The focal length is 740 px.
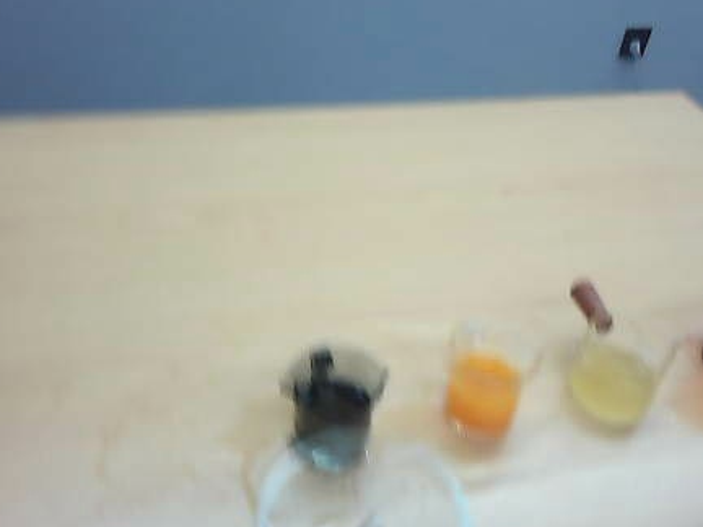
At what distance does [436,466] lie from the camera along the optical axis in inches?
18.83

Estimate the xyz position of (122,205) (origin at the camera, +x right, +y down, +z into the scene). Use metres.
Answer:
(-0.204, -0.051, 0.676)

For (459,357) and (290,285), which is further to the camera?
(290,285)

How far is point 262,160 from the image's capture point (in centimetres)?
75.8

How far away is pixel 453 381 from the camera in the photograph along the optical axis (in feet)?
1.63

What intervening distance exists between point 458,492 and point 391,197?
33.8 cm

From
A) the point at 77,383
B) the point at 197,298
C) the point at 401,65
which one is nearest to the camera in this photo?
the point at 77,383

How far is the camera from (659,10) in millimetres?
2216

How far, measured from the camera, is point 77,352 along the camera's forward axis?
0.53 meters

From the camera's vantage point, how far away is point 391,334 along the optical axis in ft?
1.88

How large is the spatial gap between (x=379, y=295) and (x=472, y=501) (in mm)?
203

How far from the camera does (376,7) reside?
189.2 cm

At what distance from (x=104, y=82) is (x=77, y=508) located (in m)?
1.51

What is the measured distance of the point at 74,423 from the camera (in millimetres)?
484

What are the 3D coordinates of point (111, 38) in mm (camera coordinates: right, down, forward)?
(-534, -501, 1714)

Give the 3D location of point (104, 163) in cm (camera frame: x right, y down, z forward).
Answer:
(-23.6, -9.5, 72.7)

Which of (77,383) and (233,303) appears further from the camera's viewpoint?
(233,303)

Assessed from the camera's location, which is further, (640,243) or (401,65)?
(401,65)

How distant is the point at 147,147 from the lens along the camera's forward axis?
2.487ft

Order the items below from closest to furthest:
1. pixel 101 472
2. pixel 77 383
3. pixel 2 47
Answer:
pixel 101 472, pixel 77 383, pixel 2 47

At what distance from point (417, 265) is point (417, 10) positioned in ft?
4.77

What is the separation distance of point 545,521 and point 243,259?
1.064 ft

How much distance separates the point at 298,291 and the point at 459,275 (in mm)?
142
